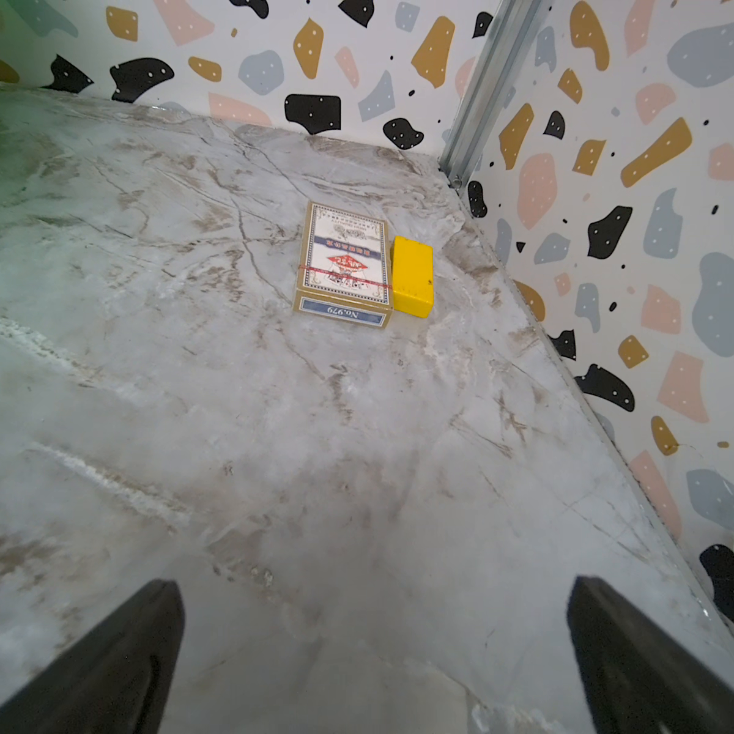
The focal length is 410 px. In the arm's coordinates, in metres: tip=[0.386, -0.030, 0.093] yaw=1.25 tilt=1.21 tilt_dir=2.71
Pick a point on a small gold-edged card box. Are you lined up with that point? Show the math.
Small gold-edged card box: at (346, 262)
Spot straight below the gripper: (323, 660)
Error right in the image ≈ -0.008 m, after correcting for the viewing angle (in raw pixels, the point is right of the landing spot)
Error up in the image ≈ 0.194 m
Image right, in the arm's axes = (cos(yaw), sin(yaw)) = (cos(1.25), sin(1.25)) = (0.315, 0.949)
Image up, in the arm's axes = (-sin(yaw), cos(yaw)) = (-0.949, 0.315)
Move = error right · image right + error up · image up = -0.008 · (0.315, 0.949) + 0.194 · (-0.949, 0.315) = (-0.187, 0.054) m
Goal = tip + move = (0.386, -0.030) + (-0.187, 0.054) = (0.199, 0.024) m
Length of the move = √((-0.187)² + 0.054²) = 0.195 m
Lined up (within 0.02 m)? 0.195 ≥ 0.02, so no
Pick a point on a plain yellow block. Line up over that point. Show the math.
Plain yellow block: at (413, 275)
Spot straight below the gripper: (323, 660)
Error right in the image ≈ 0.040 m
Error up in the image ≈ 0.206 m
Image right, in the arm's axes = (cos(yaw), sin(yaw)) = (cos(1.25), sin(1.25)) = (0.315, 0.949)
Image up, in the arm's axes = (-sin(yaw), cos(yaw)) = (-0.949, 0.315)
Move = error right · image right + error up · image up = 0.040 · (0.315, 0.949) + 0.206 · (-0.949, 0.315) = (-0.183, 0.103) m
Goal = tip + move = (0.386, -0.030) + (-0.183, 0.103) = (0.203, 0.073) m
Length of the move = √((-0.183)² + 0.103²) = 0.210 m
Lined up before the move (within 0.02 m)? 0.210 ≥ 0.02, so no
